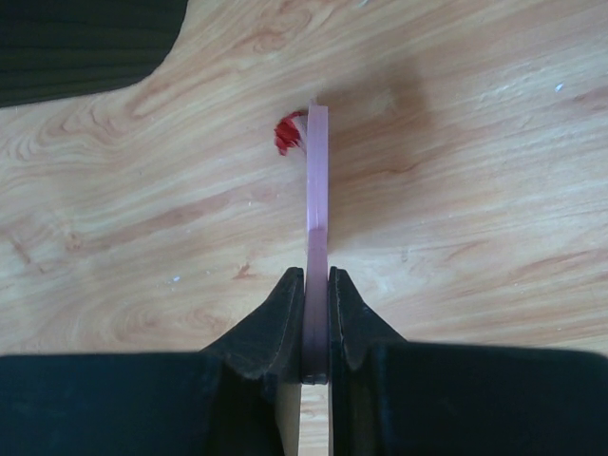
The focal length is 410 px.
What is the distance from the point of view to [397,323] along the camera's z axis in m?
0.31

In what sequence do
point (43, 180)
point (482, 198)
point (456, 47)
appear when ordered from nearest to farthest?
point (456, 47), point (482, 198), point (43, 180)

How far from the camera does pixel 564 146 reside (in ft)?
0.75

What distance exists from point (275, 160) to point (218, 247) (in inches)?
3.82

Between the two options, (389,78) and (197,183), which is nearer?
(389,78)

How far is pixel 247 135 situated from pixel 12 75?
143mm

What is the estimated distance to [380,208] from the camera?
0.933 feet

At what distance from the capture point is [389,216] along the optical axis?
0.930 feet

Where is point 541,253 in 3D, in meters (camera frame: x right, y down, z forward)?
(0.151, 0.016, 0.253)

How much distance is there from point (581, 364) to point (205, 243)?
0.34m

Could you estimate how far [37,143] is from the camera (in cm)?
39.1

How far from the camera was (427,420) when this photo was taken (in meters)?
0.03

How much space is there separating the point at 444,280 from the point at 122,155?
28.5 centimetres

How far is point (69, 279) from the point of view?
17.35 inches

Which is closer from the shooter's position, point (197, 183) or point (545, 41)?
point (545, 41)

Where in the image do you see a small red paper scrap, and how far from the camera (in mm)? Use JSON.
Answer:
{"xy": [288, 133], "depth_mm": 286}

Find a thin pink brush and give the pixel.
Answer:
(316,190)

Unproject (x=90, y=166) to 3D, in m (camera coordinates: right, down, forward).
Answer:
(-0.195, -0.056, 0.375)

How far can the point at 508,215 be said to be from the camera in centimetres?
25.4
